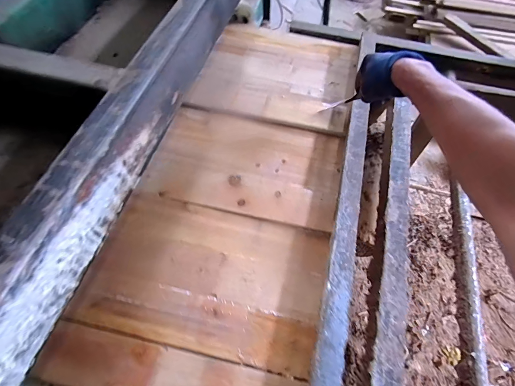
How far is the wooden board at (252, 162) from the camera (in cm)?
59.0
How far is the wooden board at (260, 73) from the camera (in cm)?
72.8
